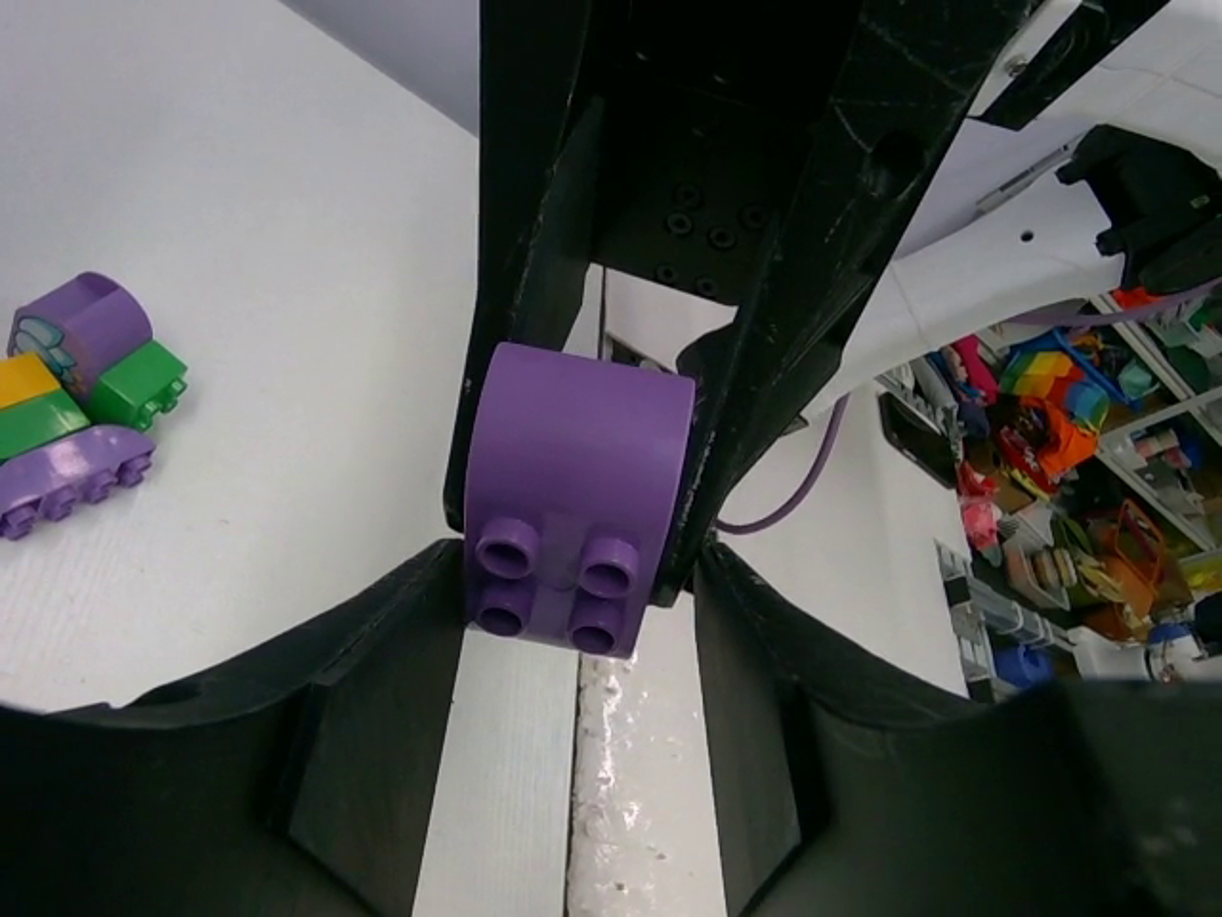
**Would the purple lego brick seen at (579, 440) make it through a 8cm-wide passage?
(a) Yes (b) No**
a

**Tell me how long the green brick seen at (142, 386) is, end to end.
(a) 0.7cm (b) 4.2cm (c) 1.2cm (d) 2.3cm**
b

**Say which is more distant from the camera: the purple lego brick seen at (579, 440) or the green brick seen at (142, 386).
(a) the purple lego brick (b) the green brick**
b

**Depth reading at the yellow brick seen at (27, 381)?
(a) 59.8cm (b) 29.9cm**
b

